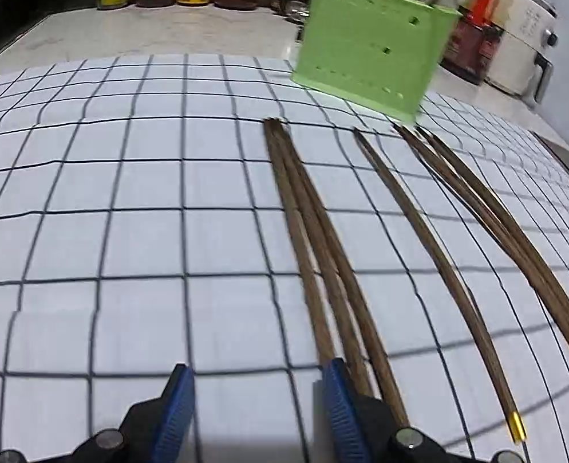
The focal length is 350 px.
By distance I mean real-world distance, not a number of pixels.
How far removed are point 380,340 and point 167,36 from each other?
48.1 cm

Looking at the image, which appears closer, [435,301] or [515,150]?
[435,301]

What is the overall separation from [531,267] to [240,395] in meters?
0.237

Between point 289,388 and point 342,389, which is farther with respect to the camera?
point 289,388

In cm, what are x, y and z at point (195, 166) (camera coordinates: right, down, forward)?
(-5.5, -4.2, 21.5)

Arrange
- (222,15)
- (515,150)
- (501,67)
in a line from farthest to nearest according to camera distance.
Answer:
(501,67) → (222,15) → (515,150)

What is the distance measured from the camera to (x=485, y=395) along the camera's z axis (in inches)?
5.69

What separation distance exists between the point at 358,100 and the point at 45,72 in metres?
0.345

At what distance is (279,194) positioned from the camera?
0.694 feet

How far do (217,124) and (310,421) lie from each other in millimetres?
212

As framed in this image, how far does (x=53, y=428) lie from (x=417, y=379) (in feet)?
0.512

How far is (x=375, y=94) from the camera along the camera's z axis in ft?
1.114

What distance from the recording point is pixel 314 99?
0.328 metres

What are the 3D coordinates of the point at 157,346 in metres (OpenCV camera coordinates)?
(-0.051, 0.045, 0.129)

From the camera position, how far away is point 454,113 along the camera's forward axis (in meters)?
0.431

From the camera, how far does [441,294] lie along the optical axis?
0.185 m

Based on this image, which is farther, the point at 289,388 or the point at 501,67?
the point at 501,67

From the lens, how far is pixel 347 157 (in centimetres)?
26.1

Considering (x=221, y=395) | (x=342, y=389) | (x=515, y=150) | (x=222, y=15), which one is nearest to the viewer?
(x=342, y=389)

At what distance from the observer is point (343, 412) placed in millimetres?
89

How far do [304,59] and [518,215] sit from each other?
0.259 meters

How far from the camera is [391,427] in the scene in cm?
7.6

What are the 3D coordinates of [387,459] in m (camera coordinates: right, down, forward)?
(0.024, 0.050, 0.064)
